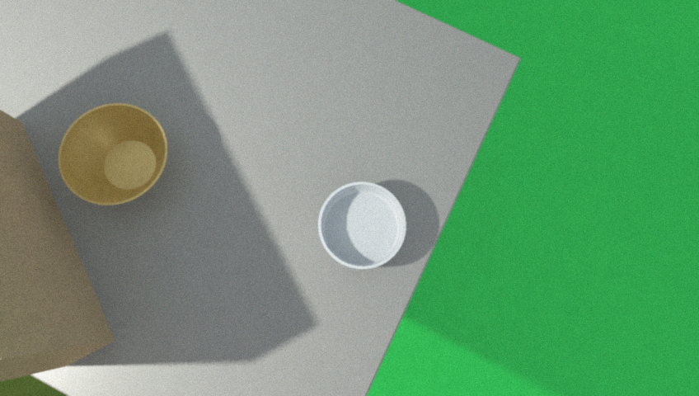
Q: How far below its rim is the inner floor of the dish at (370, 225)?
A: 2.0 centimetres
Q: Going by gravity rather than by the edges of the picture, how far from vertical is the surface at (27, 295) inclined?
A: 0 degrees
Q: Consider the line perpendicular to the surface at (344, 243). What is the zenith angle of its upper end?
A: 0 degrees
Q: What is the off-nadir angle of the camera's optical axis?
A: 13 degrees
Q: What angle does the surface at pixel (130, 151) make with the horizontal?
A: 0 degrees
